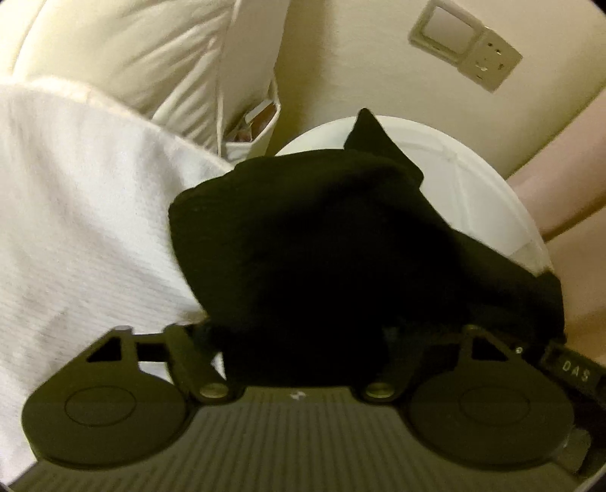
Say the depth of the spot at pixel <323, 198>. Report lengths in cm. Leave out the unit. 13.8
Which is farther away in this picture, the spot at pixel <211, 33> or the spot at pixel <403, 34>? spot at pixel <403, 34>
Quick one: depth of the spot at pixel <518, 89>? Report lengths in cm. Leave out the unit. 35.3
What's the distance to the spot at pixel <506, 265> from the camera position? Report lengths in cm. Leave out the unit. 18.9
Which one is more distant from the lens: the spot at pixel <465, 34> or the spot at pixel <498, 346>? spot at pixel <465, 34>
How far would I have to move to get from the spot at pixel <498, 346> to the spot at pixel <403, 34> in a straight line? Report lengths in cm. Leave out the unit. 45.1
